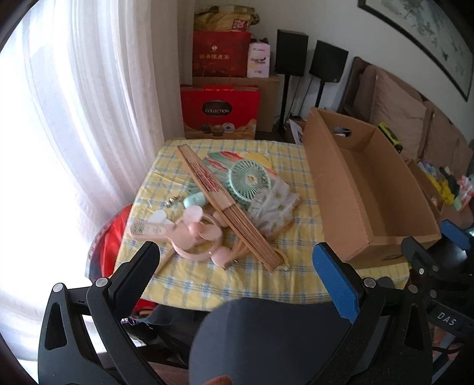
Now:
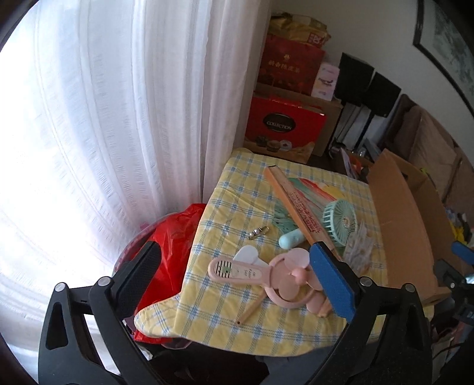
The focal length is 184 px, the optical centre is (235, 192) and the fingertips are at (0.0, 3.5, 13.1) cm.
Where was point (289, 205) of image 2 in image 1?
[191, 173]
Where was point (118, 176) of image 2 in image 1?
[77, 178]
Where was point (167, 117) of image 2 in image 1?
[102, 127]
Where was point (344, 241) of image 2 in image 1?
[250, 197]
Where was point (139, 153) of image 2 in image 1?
[86, 158]
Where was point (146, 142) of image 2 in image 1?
[92, 148]
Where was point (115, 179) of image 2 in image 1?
[76, 181]
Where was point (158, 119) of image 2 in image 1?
[96, 130]
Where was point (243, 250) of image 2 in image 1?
[155, 213]
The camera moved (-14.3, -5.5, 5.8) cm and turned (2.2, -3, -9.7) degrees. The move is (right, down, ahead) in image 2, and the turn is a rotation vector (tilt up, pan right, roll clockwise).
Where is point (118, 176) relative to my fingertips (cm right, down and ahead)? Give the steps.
Same point in image 1: (77, 178)
Lens distortion: too large to triangulate
Depth ≈ 28.3 cm
Right of the camera ≈ -21.0 cm
Down from the camera ≈ -2.9 cm
Offset = (right, down, depth) - fingertips = (-21.0, -2.9, 28.3) - (0.0, 3.5, 13.1) = (-21.0, -6.4, 15.2) cm
Is that point where the fingertips would close? no
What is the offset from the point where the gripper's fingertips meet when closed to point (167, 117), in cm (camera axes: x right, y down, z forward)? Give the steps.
Same point in image 1: (102, 127)
Lens distortion: too large to triangulate
Depth ≈ 28.8 cm
Right of the camera ≈ -11.8 cm
Down from the camera ≈ -13.2 cm
Offset = (right, down, depth) - fingertips = (-11.8, -13.2, 28.8) - (0.0, 3.5, 13.1) = (-11.8, -16.7, 15.7) cm
Is that point where the fingertips would close? no
